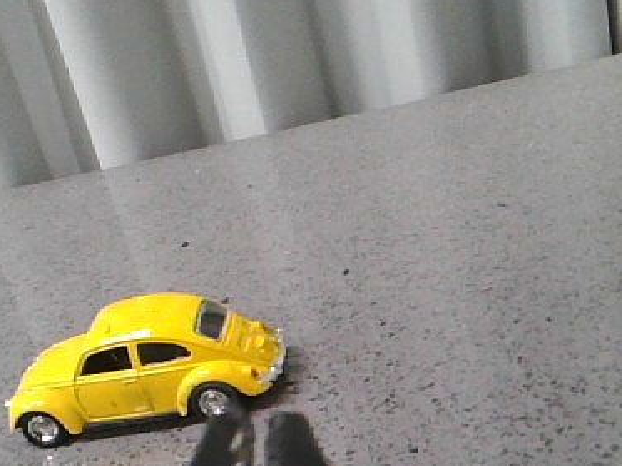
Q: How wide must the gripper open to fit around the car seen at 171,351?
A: ~4.6 cm
